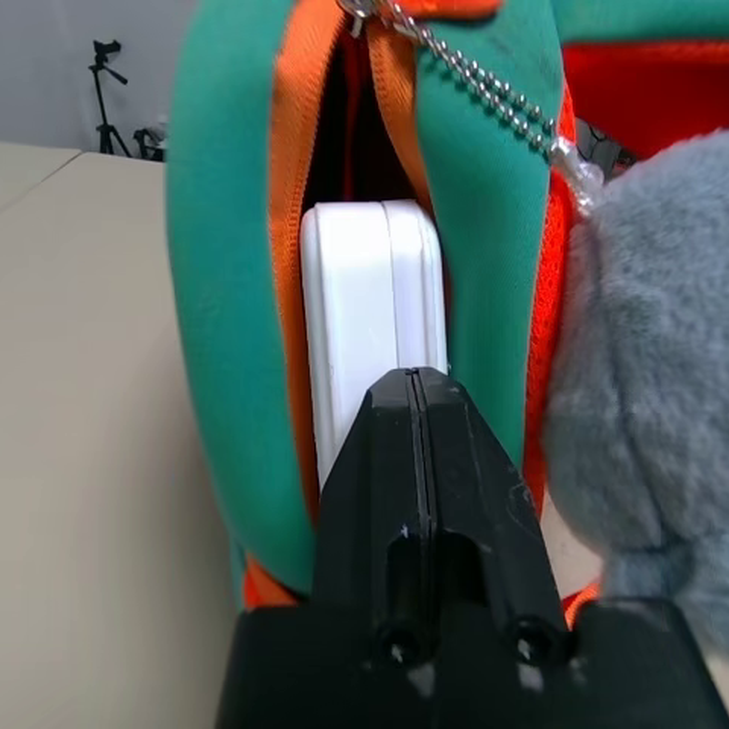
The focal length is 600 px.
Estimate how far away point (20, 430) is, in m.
0.322
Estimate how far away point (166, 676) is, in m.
0.235
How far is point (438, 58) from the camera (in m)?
0.119
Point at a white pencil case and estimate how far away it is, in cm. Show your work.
Pixel: (369, 312)
Edges: (308, 347), (445, 336)
Apparent size = √((445 − 308)² + (347 − 336)²) = 137 px
Actual size ≈ 2.8 cm
Depth = focal length × actual size ÷ apparent size = 600 × 2.8 ÷ 137 = 12.3 cm
